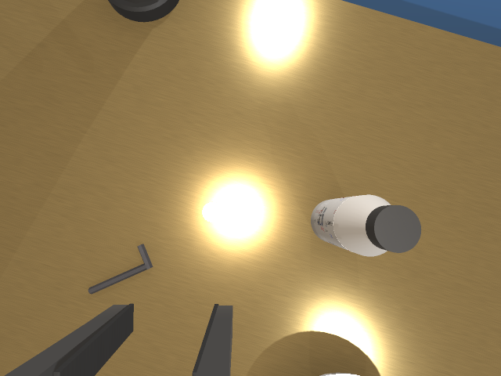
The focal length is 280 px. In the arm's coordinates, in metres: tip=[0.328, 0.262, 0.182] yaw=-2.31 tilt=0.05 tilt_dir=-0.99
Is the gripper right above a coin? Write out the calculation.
Coin: at (212, 211)
Where the gripper would land: (220, 247)
Gap right in the picture ~ -0.010 m
Gap up in the picture ~ 0.039 m
Picture right, in the arm's axes = (cos(yaw), sin(yaw)) = (cos(-2.31), sin(-2.31)) = (-0.674, -0.739)
Picture up, in the arm's axes = (-sin(yaw), cos(yaw)) = (0.739, -0.674)
Move = gap right * picture right + gap up * picture up = -0.010 * (-0.674, -0.739) + 0.039 * (0.739, -0.674) = (0.036, -0.019) m
Target = tip + move = (0.328, 0.262) + (0.036, -0.019) = (0.364, 0.243) m
Distance to move = sqrt(0.036**2 + (-0.019)**2) = 0.041 m
Lined up (within 0.02 m)? 0.041 >= 0.02, so no
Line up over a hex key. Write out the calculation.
Hex key: at (125, 274)
Where the gripper would land: (220, 247)
Gap right in the picture ~ -0.100 m
Gap up in the picture ~ -0.027 m
Picture right, in the arm's axes = (cos(yaw), sin(yaw)) = (cos(-2.31), sin(-2.31)) = (-0.674, -0.739)
Picture up, in the arm's axes = (-sin(yaw), cos(yaw)) = (0.739, -0.674)
Move = gap right * picture right + gap up * picture up = -0.100 * (-0.674, -0.739) + (-0.027) * (0.739, -0.674) = (0.047, 0.092) m
Target = tip + move = (0.328, 0.262) + (0.047, 0.092) = (0.375, 0.354) m
Distance to move = sqrt(0.047**2 + 0.092**2) = 0.103 m
Lined up already (within 0.02 m)? 0.103 >= 0.02, so no
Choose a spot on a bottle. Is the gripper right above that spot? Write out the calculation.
Bottle: at (366, 225)
Where the gripper would land: (220, 247)
Gap right in the picture ~ 0.108 m
Gap up in the picture ~ 0.032 m
Picture right, in the arm's axes = (cos(yaw), sin(yaw)) = (cos(-2.31), sin(-2.31)) = (-0.674, -0.739)
Picture up, in the arm's axes = (-sin(yaw), cos(yaw)) = (0.739, -0.674)
Move = gap right * picture right + gap up * picture up = 0.108 * (-0.674, -0.739) + 0.032 * (0.739, -0.674) = (-0.049, -0.101) m
Target = tip + move = (0.328, 0.262) + (-0.049, -0.101) = (0.279, 0.161) m
Distance to move = sqrt((-0.049)**2 + (-0.101)**2) = 0.112 m
Lined up (within 0.02 m)? 0.112 >= 0.02, so no
